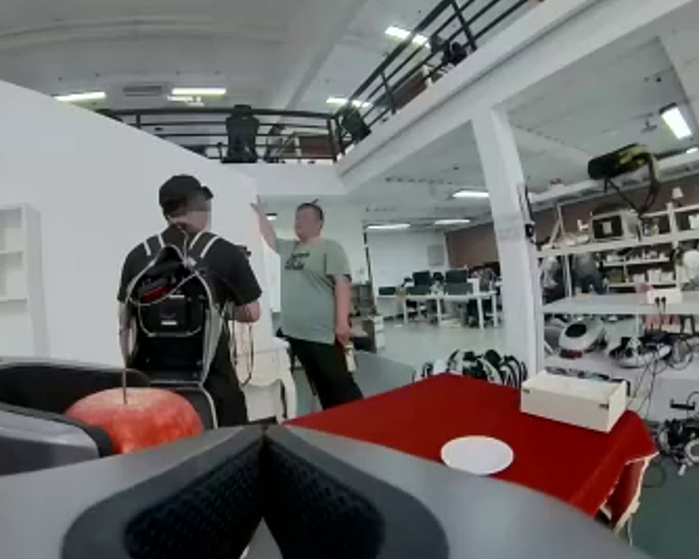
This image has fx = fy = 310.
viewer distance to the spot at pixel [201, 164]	7.8 ft
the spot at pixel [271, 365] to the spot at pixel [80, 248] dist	5.5 ft
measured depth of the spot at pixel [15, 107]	4.7 ft
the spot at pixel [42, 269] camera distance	5.3 ft
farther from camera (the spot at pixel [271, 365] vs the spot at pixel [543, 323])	The spot at pixel [543, 323]
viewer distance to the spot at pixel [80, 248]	5.9 ft
